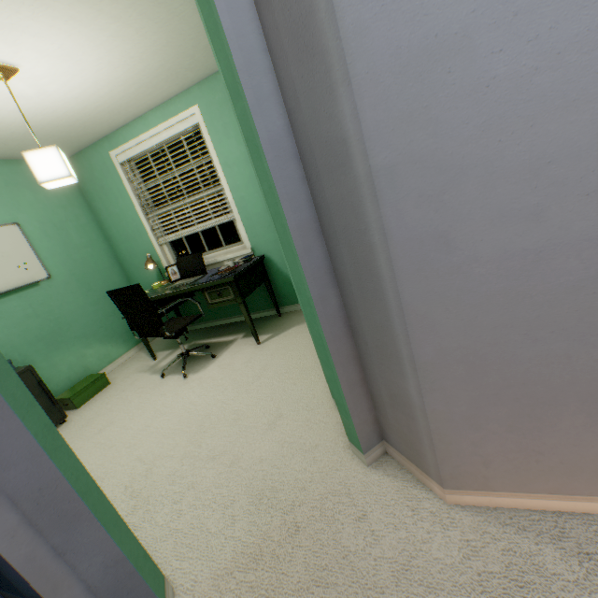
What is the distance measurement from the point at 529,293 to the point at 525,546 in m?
0.83

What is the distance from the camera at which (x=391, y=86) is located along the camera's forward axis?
68 cm

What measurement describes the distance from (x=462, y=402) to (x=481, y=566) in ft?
1.71

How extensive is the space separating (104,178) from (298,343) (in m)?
3.11

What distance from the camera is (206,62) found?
2.56 metres

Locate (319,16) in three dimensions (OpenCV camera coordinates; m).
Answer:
(0.05, -0.66, 0.70)

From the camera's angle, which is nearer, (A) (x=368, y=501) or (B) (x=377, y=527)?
(B) (x=377, y=527)

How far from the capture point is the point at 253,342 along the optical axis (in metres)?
3.12

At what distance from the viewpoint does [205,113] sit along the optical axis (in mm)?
2979

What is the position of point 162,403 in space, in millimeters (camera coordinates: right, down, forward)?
(-1169, 889, 2553)

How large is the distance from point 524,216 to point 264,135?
0.76 meters

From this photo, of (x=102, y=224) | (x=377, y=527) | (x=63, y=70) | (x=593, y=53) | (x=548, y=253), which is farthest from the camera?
(x=102, y=224)

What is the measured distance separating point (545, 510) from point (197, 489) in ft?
4.97

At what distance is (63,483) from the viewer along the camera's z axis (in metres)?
0.85

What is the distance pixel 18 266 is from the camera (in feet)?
9.86

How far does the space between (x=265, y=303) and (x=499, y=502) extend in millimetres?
2918

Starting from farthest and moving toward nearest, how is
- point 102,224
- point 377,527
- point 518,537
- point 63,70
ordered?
point 102,224, point 63,70, point 377,527, point 518,537

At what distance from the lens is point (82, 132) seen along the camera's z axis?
307 cm

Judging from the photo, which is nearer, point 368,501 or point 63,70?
point 368,501

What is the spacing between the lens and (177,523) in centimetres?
143

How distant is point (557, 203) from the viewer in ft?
2.23

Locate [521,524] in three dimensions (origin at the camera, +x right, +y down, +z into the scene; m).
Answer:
(0.75, 0.76, 1.01)

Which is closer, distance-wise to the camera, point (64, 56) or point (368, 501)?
point (368, 501)
